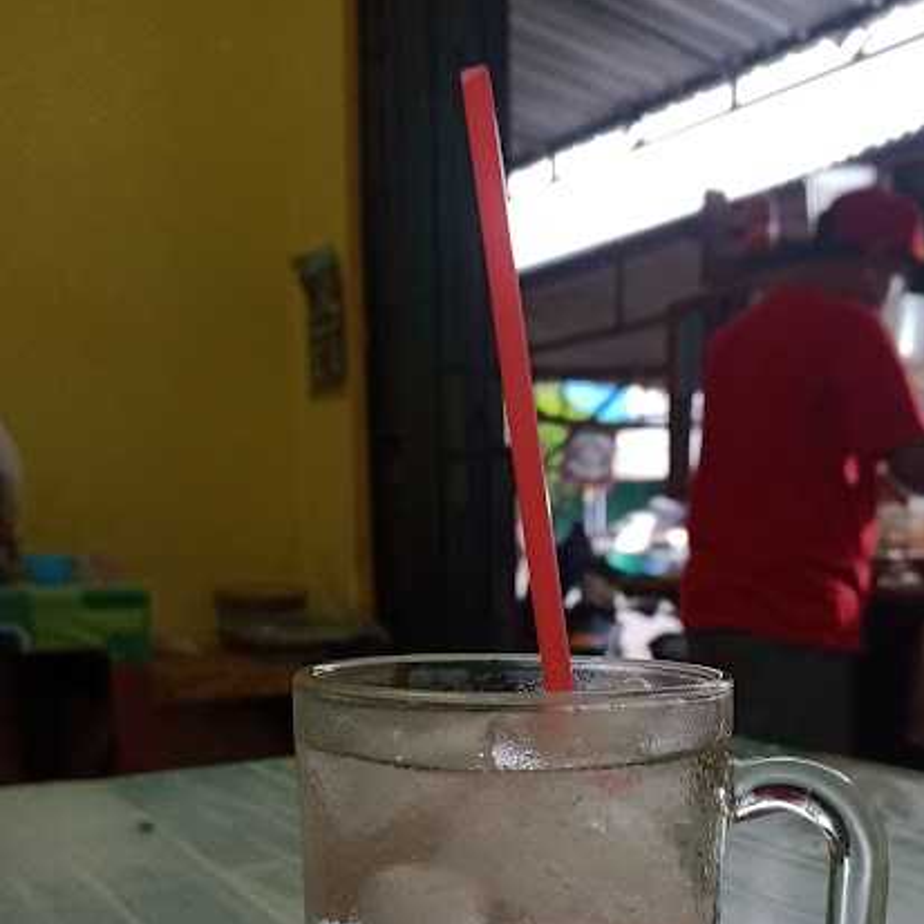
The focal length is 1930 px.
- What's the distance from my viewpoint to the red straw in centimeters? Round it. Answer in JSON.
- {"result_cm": 37}
